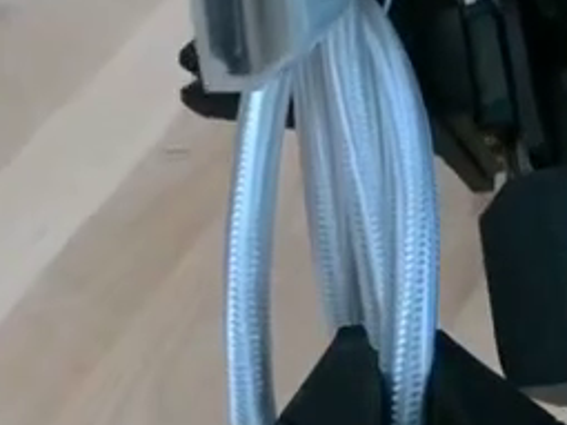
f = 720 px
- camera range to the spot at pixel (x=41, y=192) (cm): 35.1
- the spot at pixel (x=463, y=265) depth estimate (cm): 39.0
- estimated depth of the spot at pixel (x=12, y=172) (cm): 34.8
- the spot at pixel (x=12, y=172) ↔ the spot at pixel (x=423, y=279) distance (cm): 29.6
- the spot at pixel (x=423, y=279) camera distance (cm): 9.3
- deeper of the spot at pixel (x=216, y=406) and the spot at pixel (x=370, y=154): spot at pixel (x=216, y=406)
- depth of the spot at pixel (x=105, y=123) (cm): 36.4
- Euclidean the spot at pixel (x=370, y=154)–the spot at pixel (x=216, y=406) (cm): 27.9
